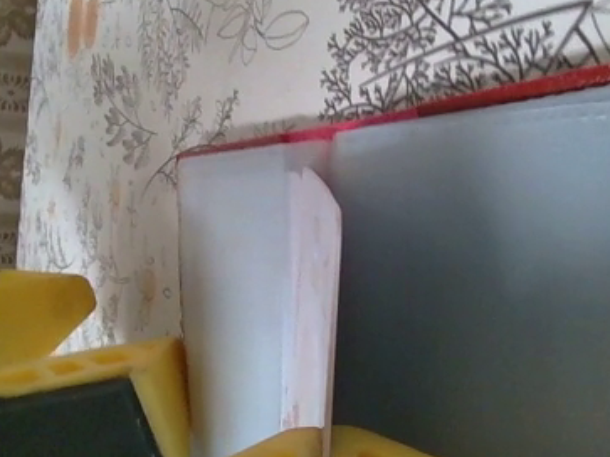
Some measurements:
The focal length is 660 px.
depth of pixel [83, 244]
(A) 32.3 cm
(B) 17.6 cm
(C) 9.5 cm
(A) 32.3 cm

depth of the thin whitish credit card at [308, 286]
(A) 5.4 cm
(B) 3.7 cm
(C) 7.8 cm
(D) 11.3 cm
(D) 11.3 cm

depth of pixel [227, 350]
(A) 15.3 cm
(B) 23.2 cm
(A) 15.3 cm

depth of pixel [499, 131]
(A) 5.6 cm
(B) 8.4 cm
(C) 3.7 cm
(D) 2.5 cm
(B) 8.4 cm

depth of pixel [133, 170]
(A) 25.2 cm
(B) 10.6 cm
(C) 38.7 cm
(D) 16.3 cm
(A) 25.2 cm

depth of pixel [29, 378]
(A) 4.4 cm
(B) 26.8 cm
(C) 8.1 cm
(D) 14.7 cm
(D) 14.7 cm

